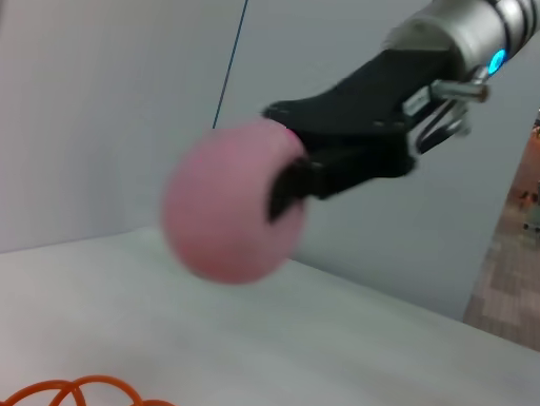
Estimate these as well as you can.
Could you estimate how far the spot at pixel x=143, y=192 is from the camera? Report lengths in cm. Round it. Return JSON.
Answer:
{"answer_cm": 77}
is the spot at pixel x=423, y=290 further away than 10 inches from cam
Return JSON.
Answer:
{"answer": true}
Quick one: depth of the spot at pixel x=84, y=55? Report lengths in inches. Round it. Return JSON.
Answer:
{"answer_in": 24}
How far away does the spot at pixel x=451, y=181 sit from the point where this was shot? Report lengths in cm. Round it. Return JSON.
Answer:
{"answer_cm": 81}
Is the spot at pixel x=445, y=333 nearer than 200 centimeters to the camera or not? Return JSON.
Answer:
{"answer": true}
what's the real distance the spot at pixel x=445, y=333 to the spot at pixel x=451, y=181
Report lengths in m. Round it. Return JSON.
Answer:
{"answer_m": 0.20}
